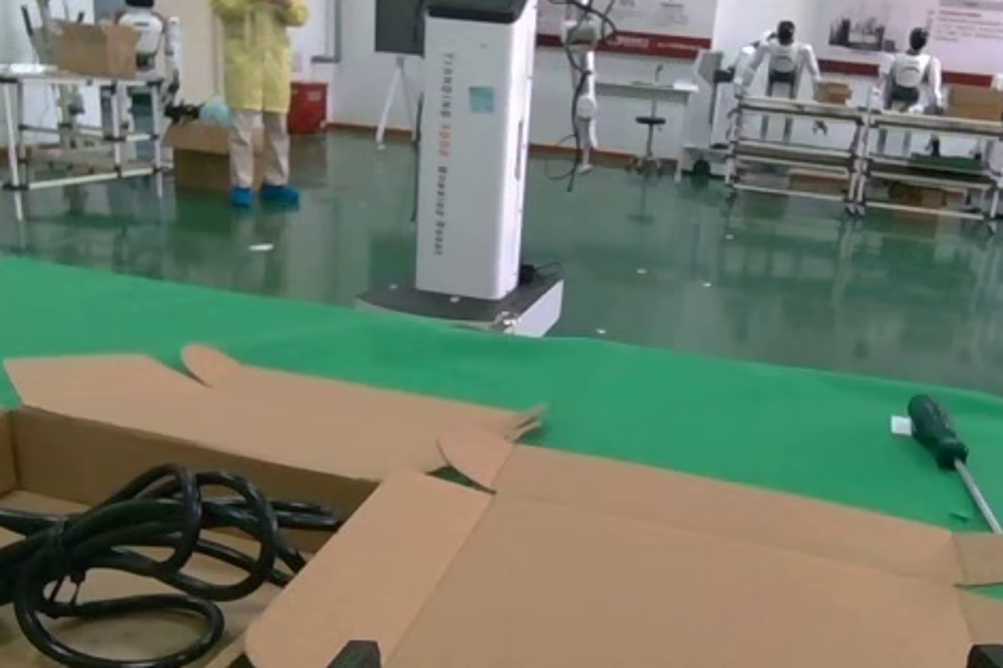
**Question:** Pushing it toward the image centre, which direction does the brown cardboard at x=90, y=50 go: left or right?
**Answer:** Right

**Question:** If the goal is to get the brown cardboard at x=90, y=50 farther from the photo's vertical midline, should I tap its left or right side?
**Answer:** Right

